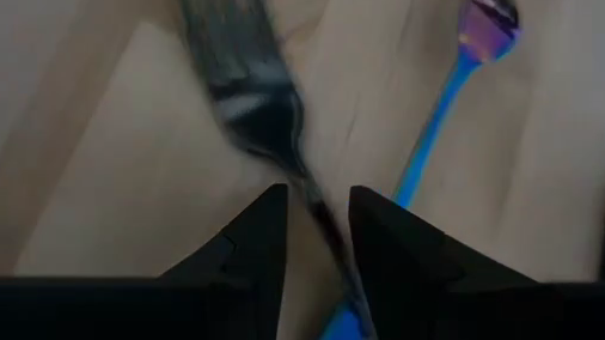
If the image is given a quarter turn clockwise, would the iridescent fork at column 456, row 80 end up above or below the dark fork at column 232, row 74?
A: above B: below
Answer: B
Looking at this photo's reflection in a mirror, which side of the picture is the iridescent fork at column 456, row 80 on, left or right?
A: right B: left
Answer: B
